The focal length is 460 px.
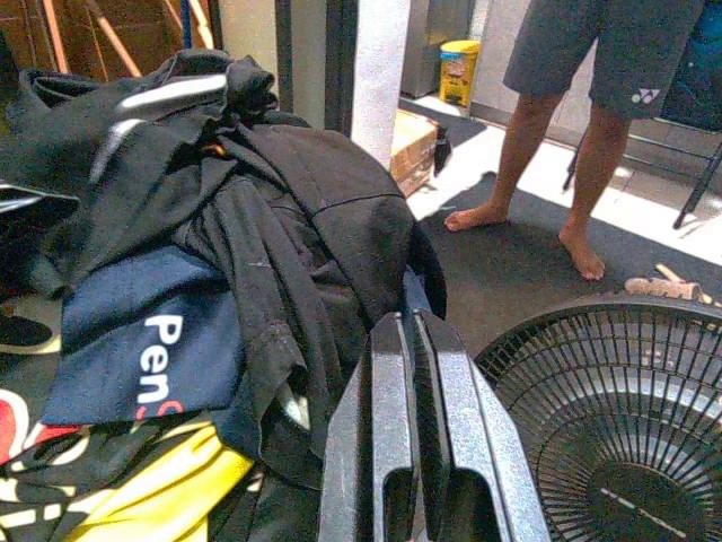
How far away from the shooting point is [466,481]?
68 mm

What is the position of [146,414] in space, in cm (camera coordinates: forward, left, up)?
(18.8, 9.1, -6.3)

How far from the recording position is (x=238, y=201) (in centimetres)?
23.4

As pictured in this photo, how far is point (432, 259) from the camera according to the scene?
12.14 inches

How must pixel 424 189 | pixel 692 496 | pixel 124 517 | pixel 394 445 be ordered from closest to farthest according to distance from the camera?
pixel 394 445, pixel 124 517, pixel 692 496, pixel 424 189

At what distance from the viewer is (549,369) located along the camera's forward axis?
1.230 feet

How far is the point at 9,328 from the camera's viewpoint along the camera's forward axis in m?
0.20

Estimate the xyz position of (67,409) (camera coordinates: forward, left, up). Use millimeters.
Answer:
(178, 117, -57)

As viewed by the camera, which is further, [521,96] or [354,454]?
[521,96]

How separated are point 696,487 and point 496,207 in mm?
1023

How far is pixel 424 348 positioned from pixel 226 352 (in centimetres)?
14.3

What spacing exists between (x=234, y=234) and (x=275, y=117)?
12.7cm

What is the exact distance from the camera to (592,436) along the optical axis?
36.2cm

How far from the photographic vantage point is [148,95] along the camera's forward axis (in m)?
0.23

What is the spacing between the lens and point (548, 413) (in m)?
0.38

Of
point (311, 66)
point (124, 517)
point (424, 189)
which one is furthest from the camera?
point (424, 189)

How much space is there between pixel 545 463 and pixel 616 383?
0.09 meters

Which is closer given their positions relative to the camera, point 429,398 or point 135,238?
point 429,398

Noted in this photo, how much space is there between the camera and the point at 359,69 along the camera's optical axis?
95.9cm

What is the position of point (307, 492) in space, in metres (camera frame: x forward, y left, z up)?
(0.235, 0.030, -0.119)

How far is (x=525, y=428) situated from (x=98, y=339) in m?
0.34

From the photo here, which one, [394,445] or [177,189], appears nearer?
[394,445]

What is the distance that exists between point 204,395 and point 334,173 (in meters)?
0.14
